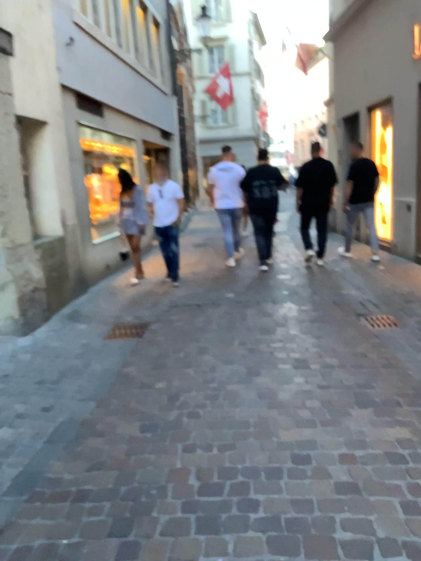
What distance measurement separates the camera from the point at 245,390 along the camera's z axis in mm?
3025

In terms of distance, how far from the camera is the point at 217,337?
401cm

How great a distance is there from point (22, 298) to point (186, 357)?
1906 mm

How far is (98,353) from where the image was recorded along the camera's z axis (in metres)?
3.93

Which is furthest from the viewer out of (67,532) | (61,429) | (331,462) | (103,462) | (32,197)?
(32,197)

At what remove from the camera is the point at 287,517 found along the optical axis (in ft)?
6.00

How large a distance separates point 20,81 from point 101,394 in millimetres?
3053

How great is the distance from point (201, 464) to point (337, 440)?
2.30 ft

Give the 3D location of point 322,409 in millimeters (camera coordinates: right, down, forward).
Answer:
(649, 780, 2713)

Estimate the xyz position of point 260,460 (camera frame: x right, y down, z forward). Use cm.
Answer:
(24, 89, 225)

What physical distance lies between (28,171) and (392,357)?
3692 millimetres

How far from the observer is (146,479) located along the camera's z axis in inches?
85.3

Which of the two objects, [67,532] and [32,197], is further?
[32,197]

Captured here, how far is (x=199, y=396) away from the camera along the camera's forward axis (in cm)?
297

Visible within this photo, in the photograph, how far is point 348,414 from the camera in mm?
2648

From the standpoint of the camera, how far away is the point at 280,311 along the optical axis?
4.43 metres

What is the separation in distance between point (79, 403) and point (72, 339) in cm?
131

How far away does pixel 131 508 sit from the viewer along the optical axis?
1972mm

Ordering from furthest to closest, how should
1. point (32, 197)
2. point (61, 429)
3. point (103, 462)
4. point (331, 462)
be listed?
point (32, 197) > point (61, 429) > point (103, 462) > point (331, 462)

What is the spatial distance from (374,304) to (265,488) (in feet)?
9.53

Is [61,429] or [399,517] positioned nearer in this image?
[399,517]

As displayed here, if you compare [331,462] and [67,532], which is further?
[331,462]

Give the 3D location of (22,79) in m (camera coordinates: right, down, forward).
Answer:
(-1.75, -1.83, 4.41)
